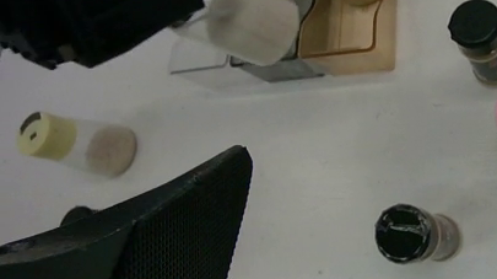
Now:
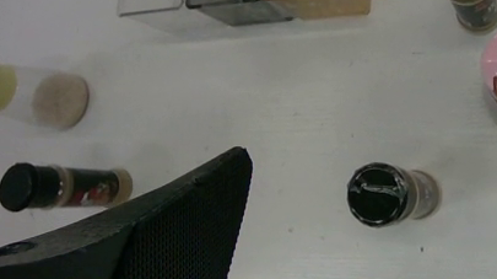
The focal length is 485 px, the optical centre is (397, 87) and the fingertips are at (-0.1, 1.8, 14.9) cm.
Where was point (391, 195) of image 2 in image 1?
[415, 233]
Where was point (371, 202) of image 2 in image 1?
[396, 240]
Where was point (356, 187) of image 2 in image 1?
[383, 226]
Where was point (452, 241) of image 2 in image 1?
out of view
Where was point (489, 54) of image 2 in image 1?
out of view
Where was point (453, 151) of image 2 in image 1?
[472, 196]
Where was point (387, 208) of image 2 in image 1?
[411, 246]
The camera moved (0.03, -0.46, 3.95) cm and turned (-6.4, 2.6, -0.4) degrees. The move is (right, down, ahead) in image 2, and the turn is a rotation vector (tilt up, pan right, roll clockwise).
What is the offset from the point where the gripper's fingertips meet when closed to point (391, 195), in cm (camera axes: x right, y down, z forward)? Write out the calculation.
Same point in image 1: (415, 233)
Lens distortion: small
Corrected for the turn = (415, 233) rotated by (6.4, -2.6, 0.4) degrees = (392, 176)
Parallax in y = 176 − 195 = -19 px
Pixels from centre = 176 − 87 = 89 px
Depth = (focal length × move down − pixels from centre × move ahead) ÷ parallax = (485 × (-0.46) − 89 × 3.95) ÷ (-19) = (-223.1 − 351.55) ÷ (-19) = -574.65 ÷ (-19) = 30.2 cm
Right of the camera = (x − centre x) × depth ÷ focal length = (391 − 397) × 30.2 ÷ 485 = -0.4 cm
Down from the camera = (y − centre y) × depth ÷ focal length = (195 − 87) × 30.2 ÷ 485 = 6.7 cm
Offset = (right, down, depth) − fingertips = (-0.4, 6.7, 30.2) − (-0.1, 1.8, 14.9) = (-0.3, 4.9, 15.3) cm
Between the fingers? no
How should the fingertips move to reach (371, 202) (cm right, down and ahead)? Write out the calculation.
Same point in image 1: (396, 240)
Lens distortion: small
Corrected for the turn = (396, 240) rotated by (6.4, -2.6, 0.4) degrees = (373, 182)
Parallax in y = 182 − 202 = -20 px
Pixels from centre = 182 − 87 = 95 px
Depth = (focal length × move down − pixels from centre × move ahead) ÷ parallax = (485 × (-0.46) − 95 × 3.95) ÷ (-20) = (-223.1 − 375.25) ÷ (-20) = -598.35 ÷ (-20) = 29.9 cm
Right of the camera = (x − centre x) × depth ÷ focal length = (371 − 397) × 29.9 ÷ 485 = -1.6 cm
Down from the camera = (y − centre y) × depth ÷ focal length = (202 − 87) × 29.9 ÷ 485 = 7.1 cm
Offset = (right, down, depth) − fingertips = (-1.6, 7.1, 29.9) − (-0.1, 1.8, 14.9) = (-1.5, 5.3, 15.0) cm
Between the fingers? no
